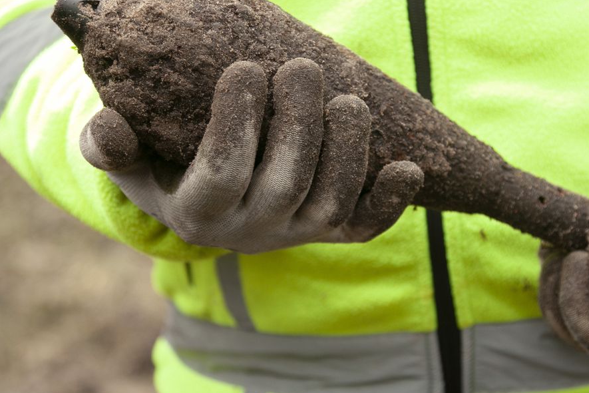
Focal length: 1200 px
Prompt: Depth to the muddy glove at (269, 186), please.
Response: 59.8 cm

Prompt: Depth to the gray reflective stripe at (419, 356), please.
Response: 73.4 cm

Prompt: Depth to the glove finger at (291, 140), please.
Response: 59.8 cm

